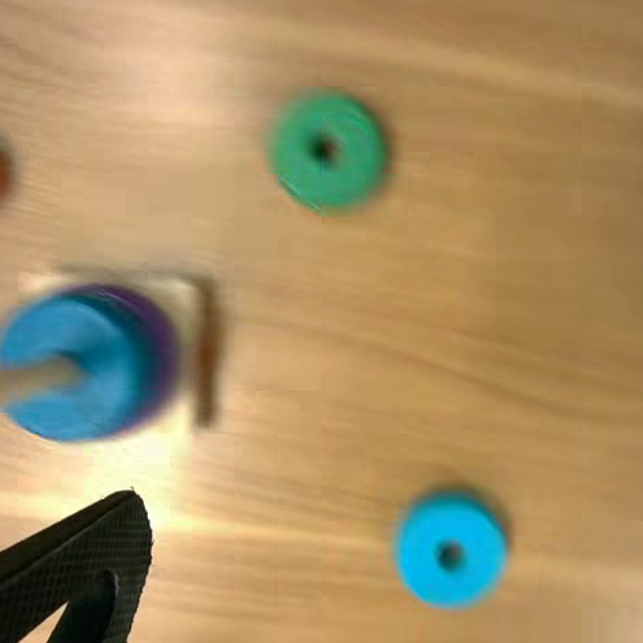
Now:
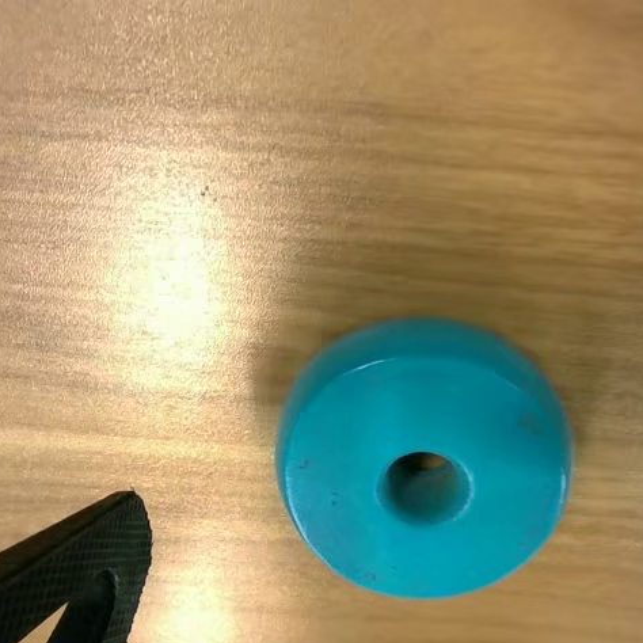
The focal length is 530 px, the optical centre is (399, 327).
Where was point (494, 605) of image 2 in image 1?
[471, 626]
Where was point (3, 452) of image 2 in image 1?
[267, 538]
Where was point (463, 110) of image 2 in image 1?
[473, 422]
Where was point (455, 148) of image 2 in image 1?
[470, 433]
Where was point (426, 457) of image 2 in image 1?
[450, 548]
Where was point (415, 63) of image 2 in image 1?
[459, 406]
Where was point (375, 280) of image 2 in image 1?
[437, 476]
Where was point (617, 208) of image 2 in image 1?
[523, 457]
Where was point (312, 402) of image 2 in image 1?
[418, 521]
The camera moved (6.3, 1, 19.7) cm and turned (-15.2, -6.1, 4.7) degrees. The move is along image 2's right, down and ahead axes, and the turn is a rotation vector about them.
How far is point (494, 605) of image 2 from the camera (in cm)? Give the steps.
Same point in image 1: (471, 626)
Lens distortion: small
Without the rotation = (471, 626) rotated by (15.2, 6.1, -4.7) degrees = (536, 457)
Shift in y = 457 - 605 = -148 px
Pixels from centre = 457 - 327 = 130 px
Depth = (focal length * move down - pixels from centre * move ahead) / shift = (530 * 1 - 130 * 19.7) / (-148) = (530 - 2561) / (-148) = -2031 / (-148) = 13.7 cm
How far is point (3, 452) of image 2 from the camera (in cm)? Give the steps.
Same point in image 1: (267, 538)
Lens distortion: too large to triangulate
Depth ≈ 12.9 cm
